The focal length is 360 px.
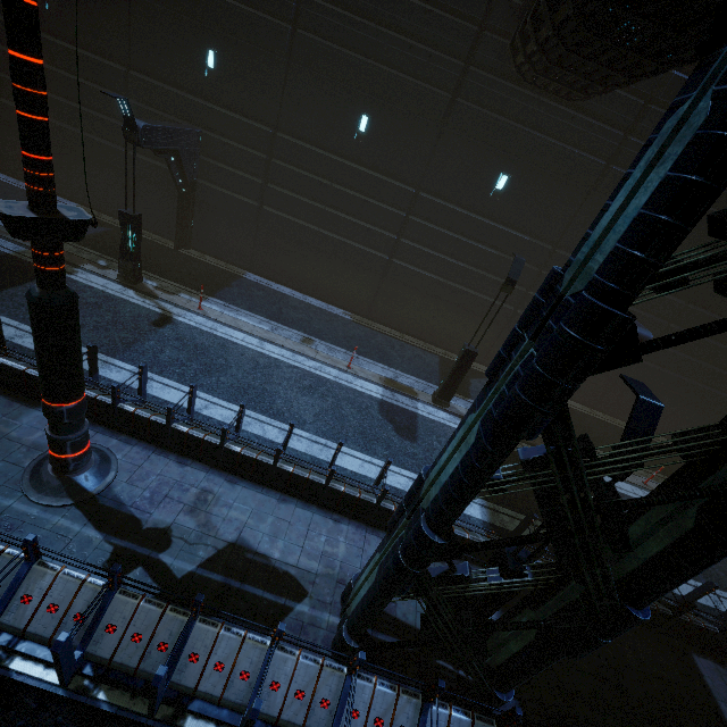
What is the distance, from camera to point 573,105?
40.5ft

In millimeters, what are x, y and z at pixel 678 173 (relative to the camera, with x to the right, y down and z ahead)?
(2046, -1235, 2359)

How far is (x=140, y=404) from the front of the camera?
300 inches

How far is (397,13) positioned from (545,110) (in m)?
5.89

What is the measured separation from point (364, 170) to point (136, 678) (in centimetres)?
1537

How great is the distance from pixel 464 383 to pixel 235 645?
12370mm

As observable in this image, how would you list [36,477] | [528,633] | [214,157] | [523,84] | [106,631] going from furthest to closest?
[214,157] > [523,84] > [36,477] > [528,633] > [106,631]

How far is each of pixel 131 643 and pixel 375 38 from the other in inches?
665

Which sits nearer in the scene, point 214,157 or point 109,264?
point 109,264

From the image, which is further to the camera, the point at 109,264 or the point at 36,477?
the point at 109,264

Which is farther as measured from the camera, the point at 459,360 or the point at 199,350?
the point at 459,360

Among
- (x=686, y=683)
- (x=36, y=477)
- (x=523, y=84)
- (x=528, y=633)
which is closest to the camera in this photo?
(x=528, y=633)

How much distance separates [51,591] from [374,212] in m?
14.4

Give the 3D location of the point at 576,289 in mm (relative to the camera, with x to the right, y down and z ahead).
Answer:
(1757, -614, 2998)

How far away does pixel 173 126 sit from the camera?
1283 centimetres

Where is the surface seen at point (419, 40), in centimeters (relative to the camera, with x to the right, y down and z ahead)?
(190, -1090, 1226)

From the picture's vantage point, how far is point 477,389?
15477 millimetres

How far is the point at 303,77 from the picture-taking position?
43.5 feet

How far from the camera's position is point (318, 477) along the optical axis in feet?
26.2

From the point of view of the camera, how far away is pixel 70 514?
6.44m

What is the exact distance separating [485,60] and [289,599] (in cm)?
1628

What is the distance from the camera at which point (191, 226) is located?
16.2m

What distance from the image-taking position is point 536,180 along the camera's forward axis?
13.7 metres
